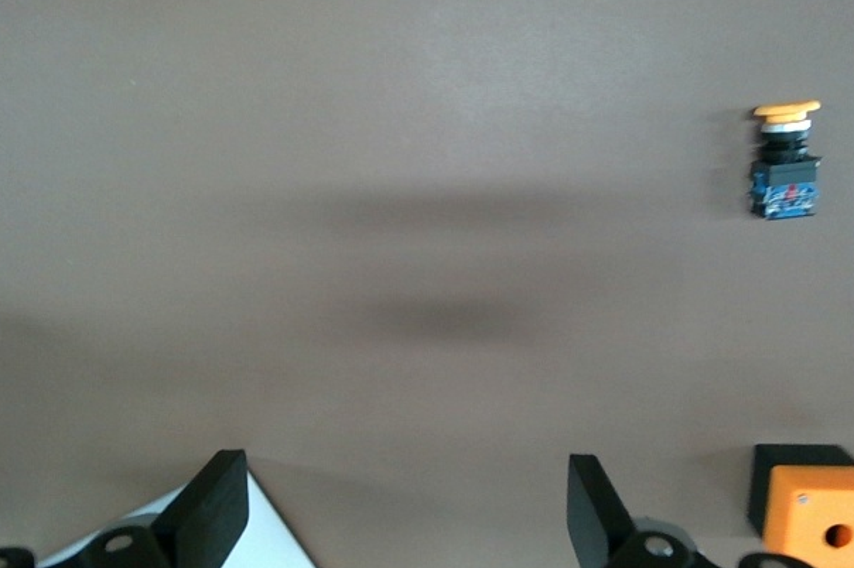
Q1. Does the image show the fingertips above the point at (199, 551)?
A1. Yes.

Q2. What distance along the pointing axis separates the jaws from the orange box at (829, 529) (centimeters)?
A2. Roughly 23 cm ahead of the tips.

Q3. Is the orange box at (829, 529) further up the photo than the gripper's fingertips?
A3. No.

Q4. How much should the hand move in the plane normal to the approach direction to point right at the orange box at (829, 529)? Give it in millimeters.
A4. Shift 307 mm right and 170 mm down.

